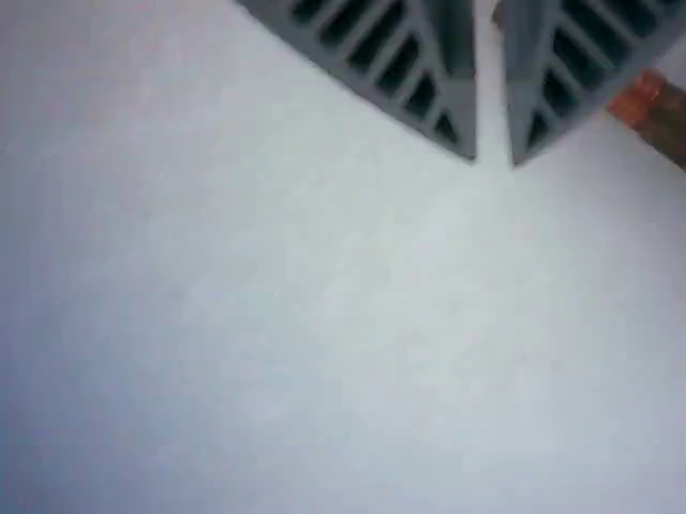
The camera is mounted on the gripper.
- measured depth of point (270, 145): 19.4 centimetres
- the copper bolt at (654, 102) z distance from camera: 16.9 centimetres
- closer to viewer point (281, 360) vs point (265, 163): point (281, 360)
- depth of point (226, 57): 20.9 centimetres
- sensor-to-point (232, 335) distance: 16.8 centimetres
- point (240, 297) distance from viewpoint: 17.3 centimetres
